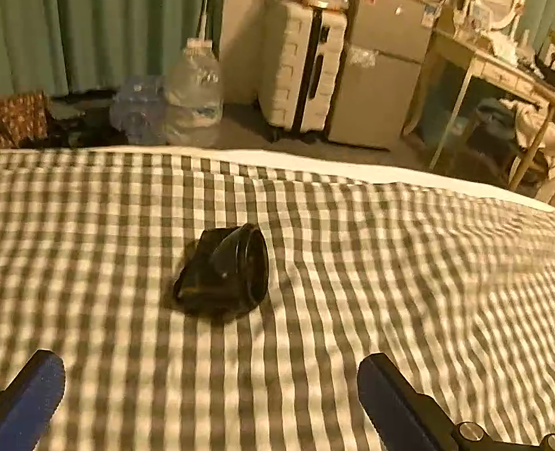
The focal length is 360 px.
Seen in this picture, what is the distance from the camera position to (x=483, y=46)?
1.446 m

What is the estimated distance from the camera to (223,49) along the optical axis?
161.7 centimetres

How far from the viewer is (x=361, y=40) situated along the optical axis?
52.19 inches

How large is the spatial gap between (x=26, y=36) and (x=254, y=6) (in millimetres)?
1073

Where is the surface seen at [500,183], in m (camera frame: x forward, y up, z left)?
(1.505, 0.218, -1.090)

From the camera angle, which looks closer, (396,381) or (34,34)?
(396,381)

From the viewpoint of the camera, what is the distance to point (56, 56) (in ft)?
4.682

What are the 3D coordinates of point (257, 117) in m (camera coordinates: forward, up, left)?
(1.717, 0.528, 0.084)

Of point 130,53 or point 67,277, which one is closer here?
point 67,277

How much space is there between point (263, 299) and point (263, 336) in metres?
0.026

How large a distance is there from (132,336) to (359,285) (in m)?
0.168

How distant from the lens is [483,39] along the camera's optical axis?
1448 mm

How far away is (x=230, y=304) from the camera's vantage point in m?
0.223

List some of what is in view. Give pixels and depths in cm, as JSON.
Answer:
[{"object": "checked bedcover", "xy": [371, 273], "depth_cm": 28.2}]

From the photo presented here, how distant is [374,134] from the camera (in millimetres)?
1653

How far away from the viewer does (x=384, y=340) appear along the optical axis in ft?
0.780

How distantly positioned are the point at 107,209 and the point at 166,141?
1.211m

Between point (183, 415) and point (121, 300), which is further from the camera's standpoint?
point (121, 300)
